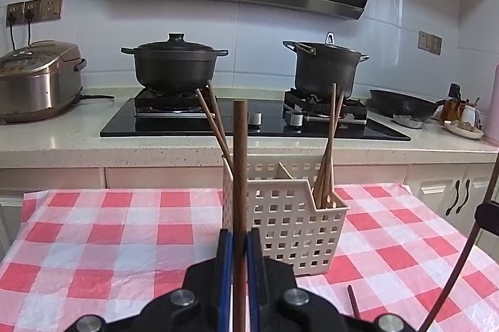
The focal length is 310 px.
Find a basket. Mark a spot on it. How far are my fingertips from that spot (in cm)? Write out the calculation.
Where the fingertips would meet: at (239, 243), depth: about 13.1 cm
Basket: at (299, 234), depth: about 35.3 cm
Forward = object depth - fingertip depth = 35.3 - 13.1 = 22.2 cm
Right of the fingertips: about 7.2 cm
Down from the fingertips: about 4.9 cm
Straight-line distance = sqrt(forward^2 + right^2 + down^2) = sqrt(22.2^2 + 7.2^2 + 4.9^2) = 23.8 cm
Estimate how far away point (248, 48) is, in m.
1.10
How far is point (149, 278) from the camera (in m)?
0.36
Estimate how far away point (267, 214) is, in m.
0.33
